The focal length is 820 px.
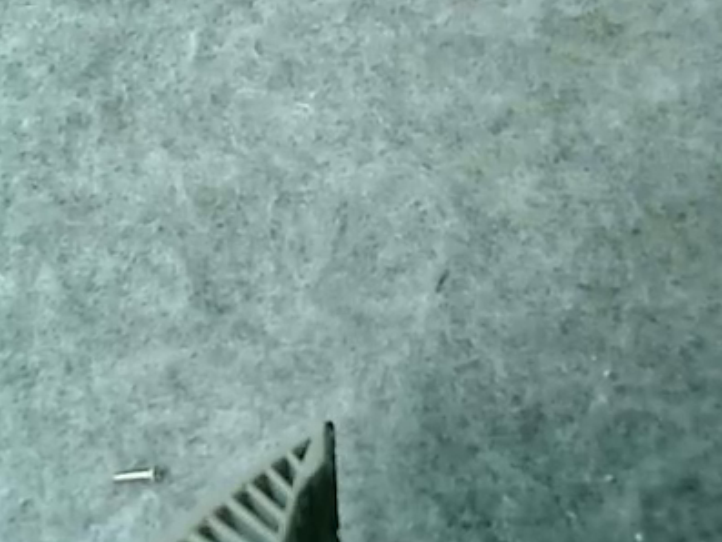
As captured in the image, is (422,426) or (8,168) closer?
(422,426)

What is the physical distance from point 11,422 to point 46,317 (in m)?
0.02

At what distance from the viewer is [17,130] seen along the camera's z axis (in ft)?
0.61

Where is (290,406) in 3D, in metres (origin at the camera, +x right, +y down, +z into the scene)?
(-0.013, 0.026, 0.156)

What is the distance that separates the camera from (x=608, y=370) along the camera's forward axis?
0.15 meters

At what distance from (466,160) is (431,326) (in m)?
0.04

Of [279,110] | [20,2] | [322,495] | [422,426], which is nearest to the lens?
[322,495]

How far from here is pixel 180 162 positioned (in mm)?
176

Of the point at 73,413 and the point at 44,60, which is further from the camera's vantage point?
the point at 44,60

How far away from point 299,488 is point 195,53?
0.368ft

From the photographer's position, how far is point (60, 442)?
16.3cm

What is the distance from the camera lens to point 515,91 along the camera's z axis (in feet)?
0.55

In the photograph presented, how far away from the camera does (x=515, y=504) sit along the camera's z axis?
0.14 meters

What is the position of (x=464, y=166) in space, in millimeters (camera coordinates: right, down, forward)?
(21, -21, 164)

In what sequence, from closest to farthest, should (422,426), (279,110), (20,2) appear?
(422,426) → (279,110) → (20,2)

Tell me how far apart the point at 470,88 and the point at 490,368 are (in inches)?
2.30

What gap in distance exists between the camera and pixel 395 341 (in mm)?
156

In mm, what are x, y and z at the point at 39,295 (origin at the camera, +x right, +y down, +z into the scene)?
(-65, 5, 173)

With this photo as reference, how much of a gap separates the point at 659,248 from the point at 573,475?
0.150 ft

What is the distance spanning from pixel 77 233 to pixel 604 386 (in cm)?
11.1

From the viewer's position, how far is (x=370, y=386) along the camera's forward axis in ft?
0.51

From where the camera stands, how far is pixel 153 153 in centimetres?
17.8
